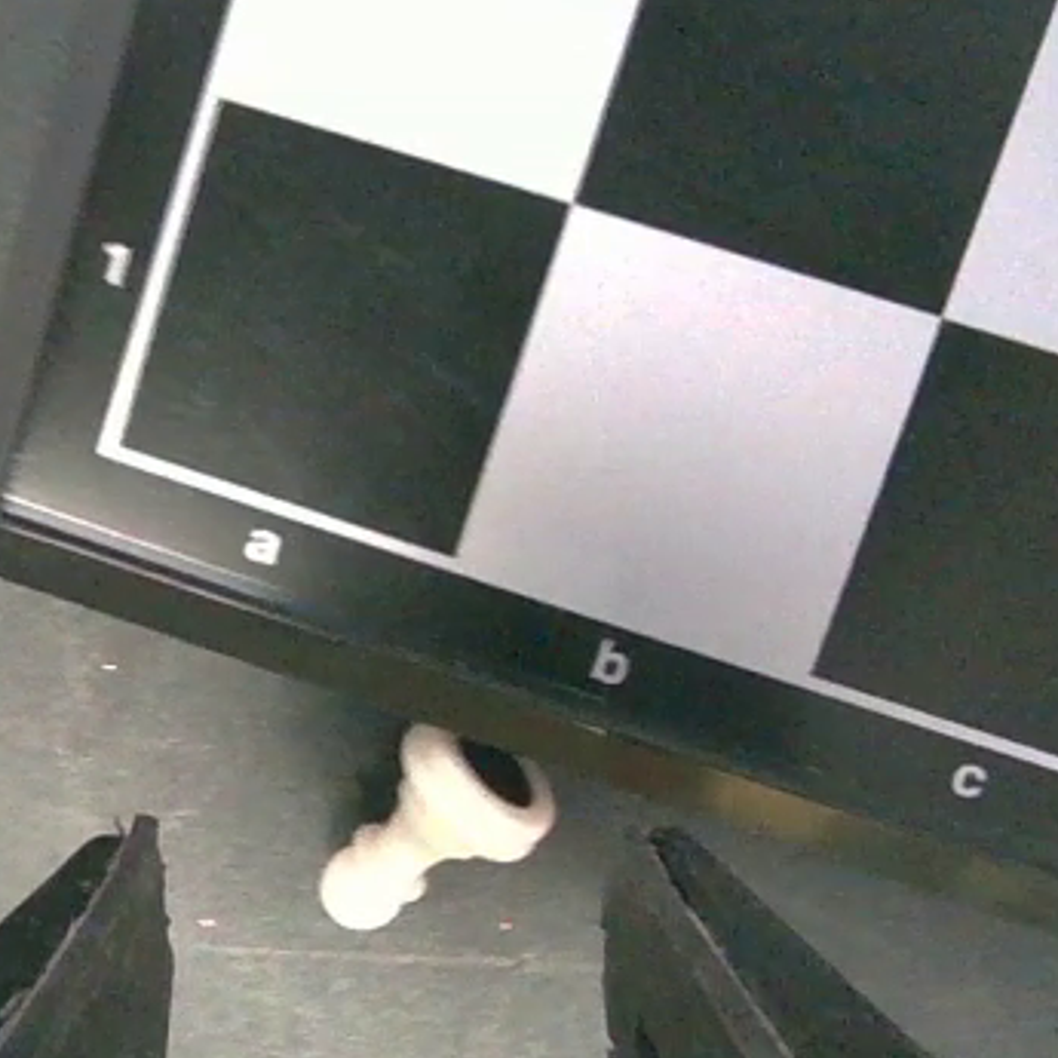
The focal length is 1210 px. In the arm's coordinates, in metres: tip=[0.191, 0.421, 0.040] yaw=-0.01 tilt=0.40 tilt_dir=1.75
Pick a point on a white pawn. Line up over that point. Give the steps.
White pawn: pixel (470, 798)
Where the gripper would land: (402, 816)
Offset right in the picture ≈ 0.006 m
Offset up in the picture ≈ 0.003 m
Picture right, in the arm's axes = (cos(yaw), sin(yaw)) = (cos(-0.01), sin(-0.01)) = (1.000, -0.010)
Picture up, in the arm's axes = (-sin(yaw), cos(yaw)) = (0.010, 1.000)
Move = offset right × picture right + offset up × picture up = 0.006 × (1.000, -0.010) + 0.003 × (0.010, 1.000) = (0.006, 0.003) m
Target = tip + move = (0.191, 0.421) + (0.006, 0.003) = (0.197, 0.424) m
Length of the move = √(0.006² + 0.003²) = 0.007 m
Lined up before the move (within 0.02 m)? 0.007 < 0.02, so yes
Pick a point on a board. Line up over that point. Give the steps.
Board: pixel (703, 262)
Where the gripper would land: (402, 816)
Offset right in the picture ≈ 0.025 m
Offset up in the picture ≈ 0.050 m
Picture right, in the arm's axes = (cos(yaw), sin(yaw)) = (cos(-0.01), sin(-0.01)) = (1.000, -0.010)
Picture up, in the arm's axes = (-sin(yaw), cos(yaw)) = (0.010, 1.000)
Move = offset right × picture right + offset up × picture up = 0.025 × (1.000, -0.010) + 0.050 × (0.010, 1.000) = (0.026, 0.050) m
Target = tip + move = (0.191, 0.421) + (0.026, 0.050) = (0.217, 0.471) m
Length of the move = √(0.026² + 0.050²) = 0.056 m
Lined up before the move (within 0.02 m)? 0.056 ≥ 0.02, so no
